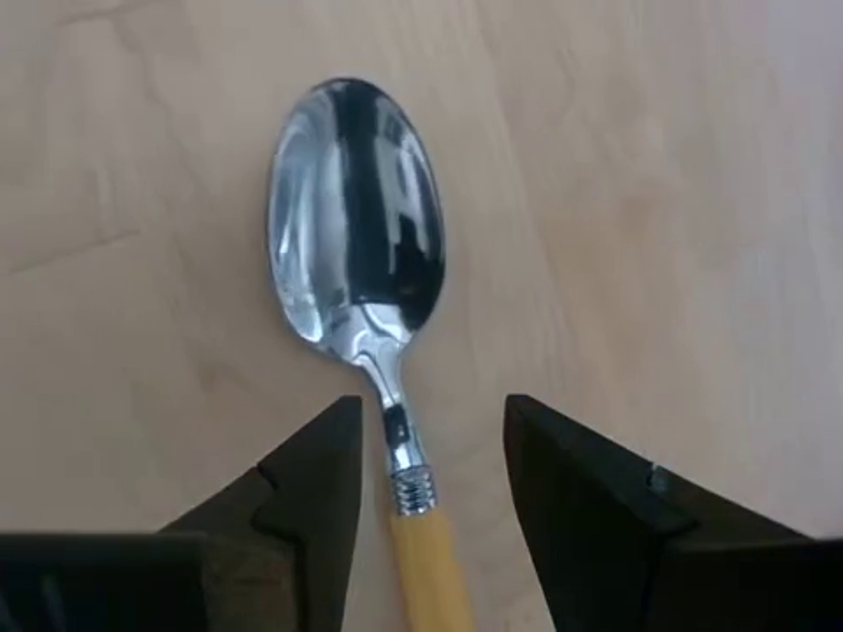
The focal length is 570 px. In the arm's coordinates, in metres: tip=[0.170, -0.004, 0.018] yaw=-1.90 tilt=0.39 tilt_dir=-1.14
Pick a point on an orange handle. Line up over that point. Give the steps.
Orange handle: at (429, 571)
Spot straight below the gripper: (395, 389)
Offset right in the picture ≈ 0.008 m
Offset up in the picture ≈ -0.045 m
Picture right, in the arm's axes = (cos(yaw), sin(yaw)) = (cos(-1.90), sin(-1.90)) = (-0.323, -0.946)
Picture up, in the arm's axes = (-sin(yaw), cos(yaw)) = (0.946, -0.323)
Move = offset right × picture right + offset up × picture up = 0.008 × (-0.323, -0.946) + (-0.045) × (0.946, -0.323) = (-0.045, 0.007) m
Target = tip + move = (0.170, -0.004) + (-0.045, 0.007) = (0.125, 0.003) m
Distance to move = √((-0.045)² + 0.007²) = 0.046 m
Lined up to begin with (within 0.02 m)? 0.046 ≥ 0.02, so no
